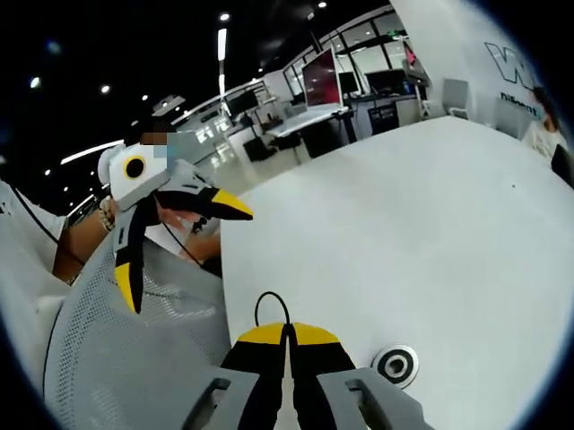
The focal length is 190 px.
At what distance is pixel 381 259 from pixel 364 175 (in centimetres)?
23.3

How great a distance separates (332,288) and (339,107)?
57.8 centimetres

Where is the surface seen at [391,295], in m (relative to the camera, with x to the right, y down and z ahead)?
(0.110, 0.073, 0.174)

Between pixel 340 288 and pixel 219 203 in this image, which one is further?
pixel 340 288

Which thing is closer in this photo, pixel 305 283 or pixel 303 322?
pixel 303 322

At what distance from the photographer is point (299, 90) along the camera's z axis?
4.392 metres

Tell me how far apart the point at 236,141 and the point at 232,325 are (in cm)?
378.8

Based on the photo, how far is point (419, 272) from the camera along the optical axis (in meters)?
0.178

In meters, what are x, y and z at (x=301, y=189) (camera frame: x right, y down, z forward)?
(0.029, -0.086, 0.421)

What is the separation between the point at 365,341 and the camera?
5.83 inches

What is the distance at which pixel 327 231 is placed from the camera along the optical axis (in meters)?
0.287

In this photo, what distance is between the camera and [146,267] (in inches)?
7.54

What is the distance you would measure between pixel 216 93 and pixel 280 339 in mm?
5900

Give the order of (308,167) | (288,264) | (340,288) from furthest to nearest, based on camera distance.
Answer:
(308,167) → (288,264) → (340,288)

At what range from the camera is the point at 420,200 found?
0.864 ft

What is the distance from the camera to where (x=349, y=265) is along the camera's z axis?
22.6cm

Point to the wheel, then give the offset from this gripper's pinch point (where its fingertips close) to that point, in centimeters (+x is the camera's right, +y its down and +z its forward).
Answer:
[396, 364], offset (8.3, 4.9, -2.0)

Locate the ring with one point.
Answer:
(271, 309)

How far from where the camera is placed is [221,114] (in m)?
4.251
